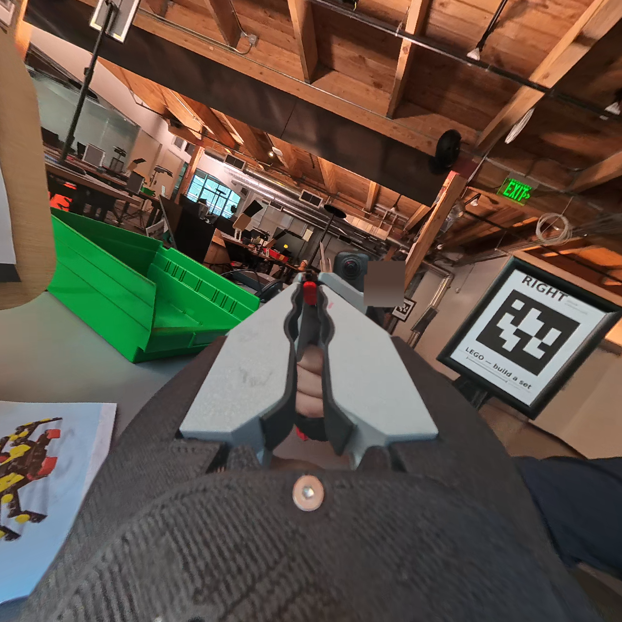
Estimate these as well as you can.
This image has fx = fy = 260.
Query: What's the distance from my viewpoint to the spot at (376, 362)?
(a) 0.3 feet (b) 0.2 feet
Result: a
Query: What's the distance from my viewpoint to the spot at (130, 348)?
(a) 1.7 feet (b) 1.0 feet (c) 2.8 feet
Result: b
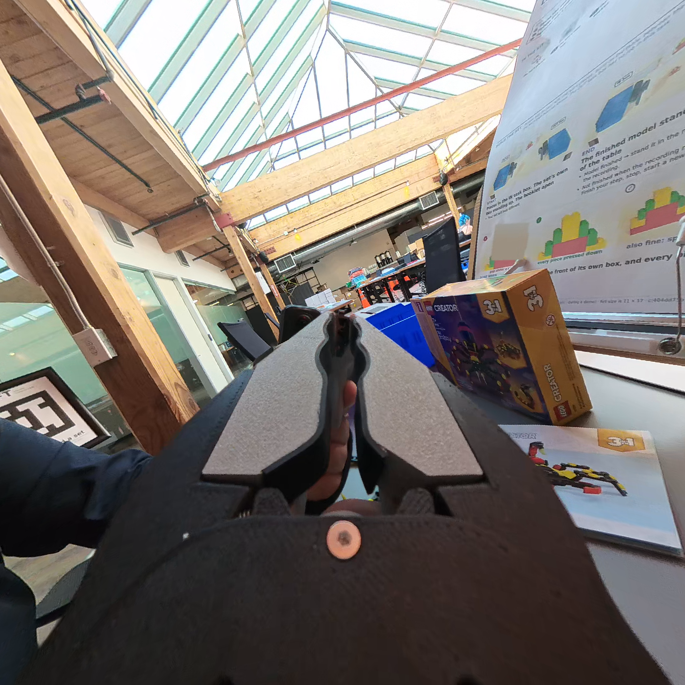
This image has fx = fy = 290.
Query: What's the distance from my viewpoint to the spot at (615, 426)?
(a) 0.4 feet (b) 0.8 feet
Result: b
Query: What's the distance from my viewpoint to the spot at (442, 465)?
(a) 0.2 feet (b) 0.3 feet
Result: a
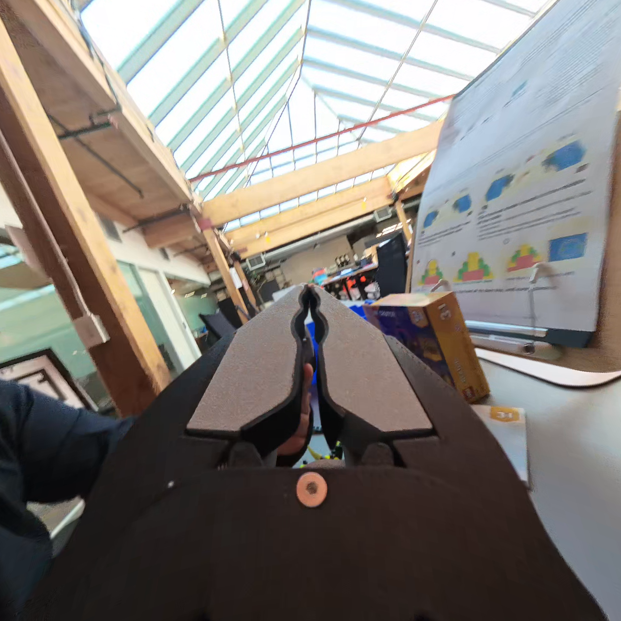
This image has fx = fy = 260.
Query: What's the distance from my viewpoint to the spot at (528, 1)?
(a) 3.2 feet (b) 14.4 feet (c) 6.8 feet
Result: b
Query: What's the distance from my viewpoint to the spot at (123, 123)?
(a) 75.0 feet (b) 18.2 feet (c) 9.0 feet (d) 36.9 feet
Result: c
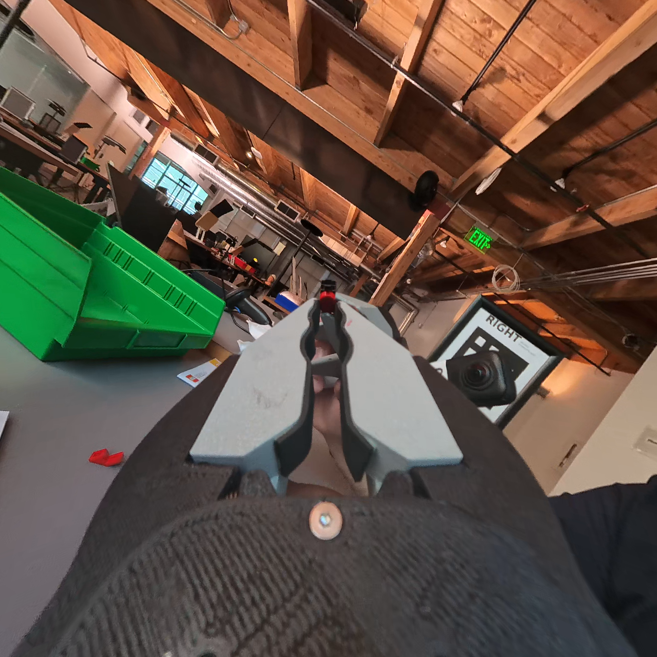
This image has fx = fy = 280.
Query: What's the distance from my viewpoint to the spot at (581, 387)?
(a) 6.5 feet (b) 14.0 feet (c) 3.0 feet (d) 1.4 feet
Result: b
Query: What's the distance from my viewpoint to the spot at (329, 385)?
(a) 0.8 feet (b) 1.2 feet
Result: a
